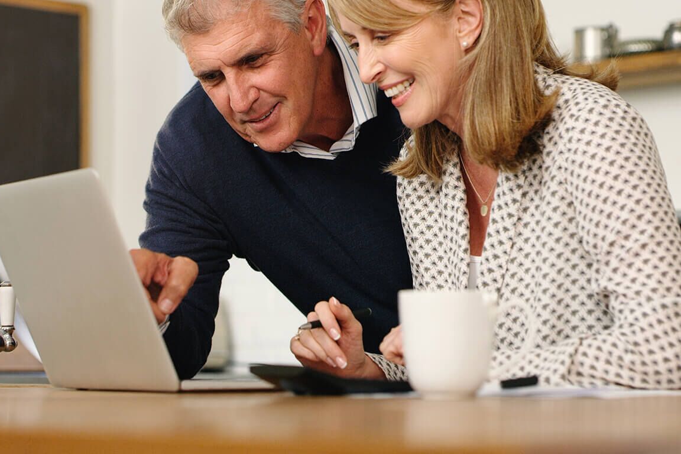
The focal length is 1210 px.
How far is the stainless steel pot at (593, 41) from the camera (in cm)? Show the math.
Edge pixels: (573, 43), (617, 43)
True size ~ 11.8 cm
Size in the image = 617 - 573 = 44 px
Distance = focal length * true size / size in the image = 1210 * 11.8 / 44 = 324.5 cm
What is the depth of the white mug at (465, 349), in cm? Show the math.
Edge pixels: (401, 341), (534, 341)
True size ~ 12.3 cm
Size in the image = 534 - 401 = 133 px
Distance = focal length * true size / size in the image = 1210 * 12.3 / 133 = 111.9 cm
